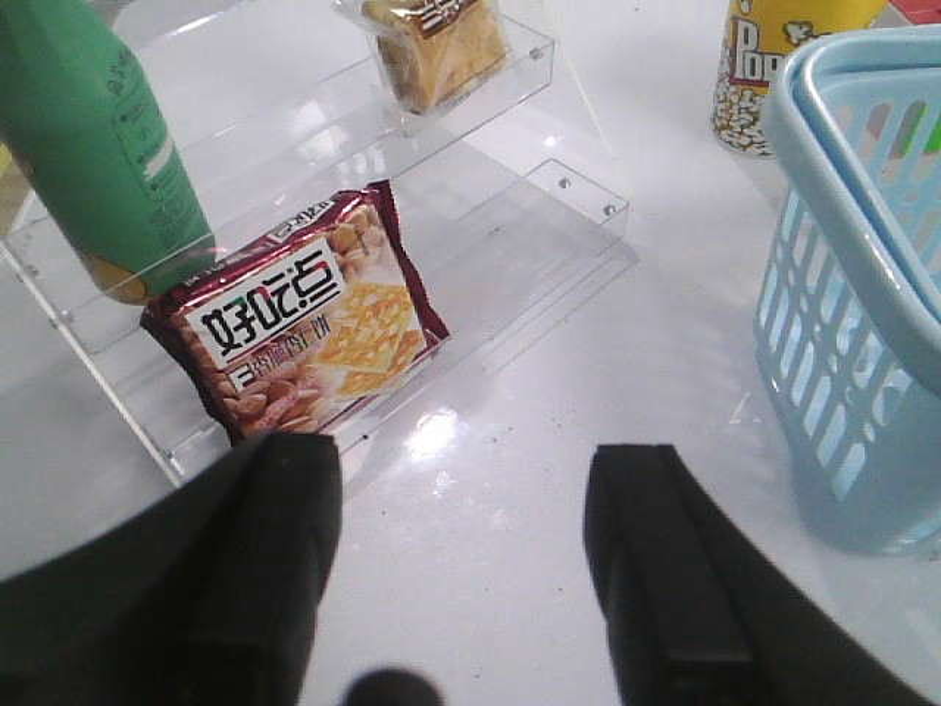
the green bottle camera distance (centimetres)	30.3
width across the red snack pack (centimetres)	13.7
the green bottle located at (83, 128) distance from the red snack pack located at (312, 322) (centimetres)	13.9
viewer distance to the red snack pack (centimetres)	38.6
